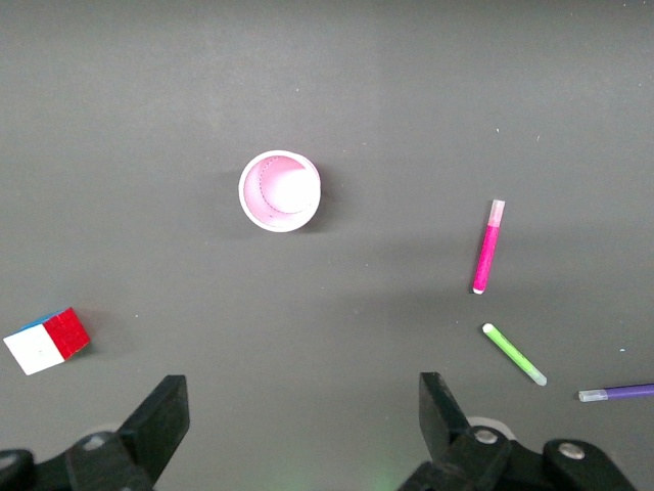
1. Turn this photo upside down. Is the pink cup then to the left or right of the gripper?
right
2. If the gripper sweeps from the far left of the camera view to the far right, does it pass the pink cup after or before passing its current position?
before
